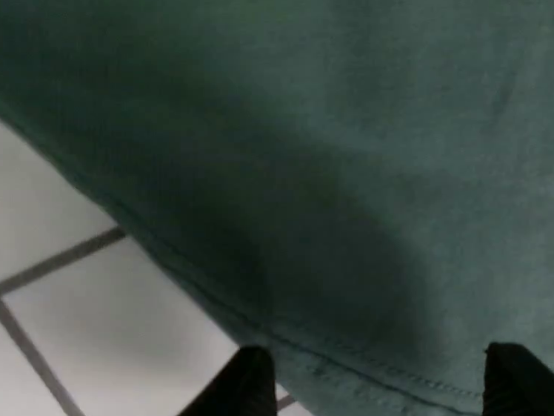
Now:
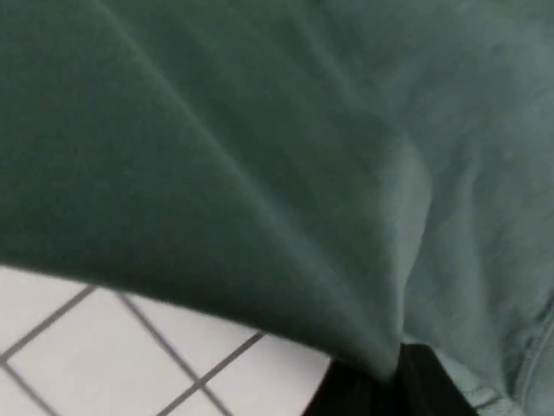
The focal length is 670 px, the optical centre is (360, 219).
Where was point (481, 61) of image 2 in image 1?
out of view
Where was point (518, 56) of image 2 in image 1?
out of view
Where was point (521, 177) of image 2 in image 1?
out of view
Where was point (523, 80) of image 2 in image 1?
out of view
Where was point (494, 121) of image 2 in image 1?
out of view
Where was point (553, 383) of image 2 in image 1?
out of view
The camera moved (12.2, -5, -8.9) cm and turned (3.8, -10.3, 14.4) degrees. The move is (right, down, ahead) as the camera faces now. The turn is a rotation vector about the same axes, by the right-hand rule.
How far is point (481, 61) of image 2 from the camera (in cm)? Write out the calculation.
Same point in image 1: out of view, so can't triangulate
Depth ≈ 24.6 cm
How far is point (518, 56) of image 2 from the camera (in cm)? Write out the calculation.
Same point in image 1: out of view, so can't triangulate
Depth ≈ 24.9 cm
